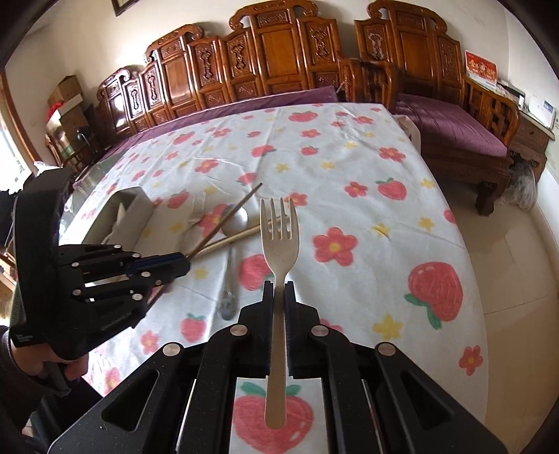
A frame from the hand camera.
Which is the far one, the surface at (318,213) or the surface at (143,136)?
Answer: surface at (143,136)
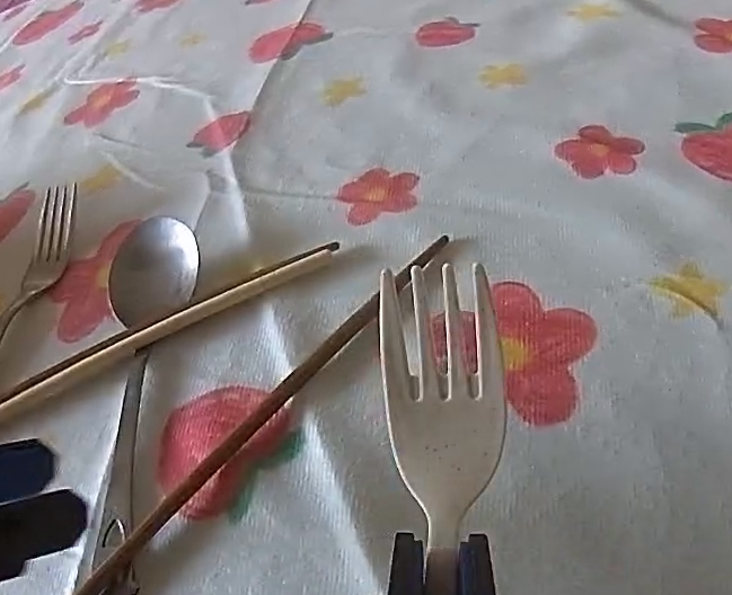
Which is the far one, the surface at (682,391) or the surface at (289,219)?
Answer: surface at (289,219)
